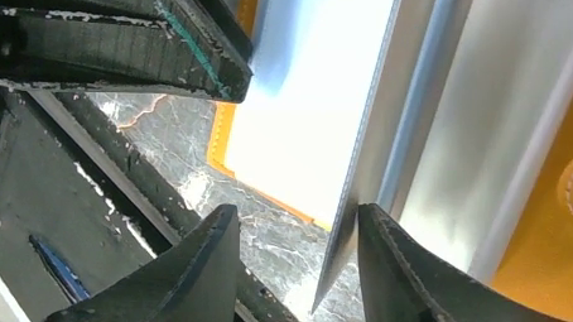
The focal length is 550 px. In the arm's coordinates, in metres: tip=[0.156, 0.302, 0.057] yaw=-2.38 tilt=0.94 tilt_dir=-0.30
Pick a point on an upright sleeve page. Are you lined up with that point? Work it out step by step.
Upright sleeve page: at (388, 125)
Spot straight below the gripper: (377, 189)
Gap right in the image ≈ 0.018 m
Gap up in the image ≈ 0.024 m
Image right, in the arm's axes = (cos(yaw), sin(yaw)) = (cos(-2.38), sin(-2.38)) = (-0.724, -0.690)
Image up, in the arm's axes = (-sin(yaw), cos(yaw)) = (0.690, -0.724)
Move = gap right × image right + gap up × image up = 0.018 × (-0.724, -0.690) + 0.024 × (0.690, -0.724) = (0.004, -0.030) m
New position = tip + move = (0.156, 0.302) + (0.004, -0.030) = (0.160, 0.272) m
Distance to move = √(0.004² + (-0.030)²) = 0.030 m
Lined up (within 0.02 m)? 0.030 ≥ 0.02, so no
